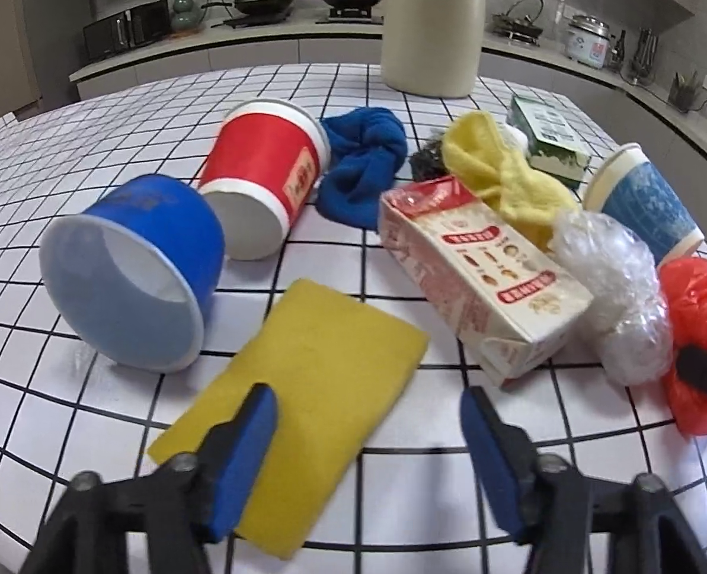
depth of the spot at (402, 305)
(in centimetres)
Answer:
17.6 cm from the camera.
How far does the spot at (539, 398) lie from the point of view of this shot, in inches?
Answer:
Depth: 5.5 in.
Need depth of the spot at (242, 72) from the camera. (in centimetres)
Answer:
The depth is 48.2 cm.
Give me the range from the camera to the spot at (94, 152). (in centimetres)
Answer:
The camera is 31.4 cm from the spot at (94, 152).
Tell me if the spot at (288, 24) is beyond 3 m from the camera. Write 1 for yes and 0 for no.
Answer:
0
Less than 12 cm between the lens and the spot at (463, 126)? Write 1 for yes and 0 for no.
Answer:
0
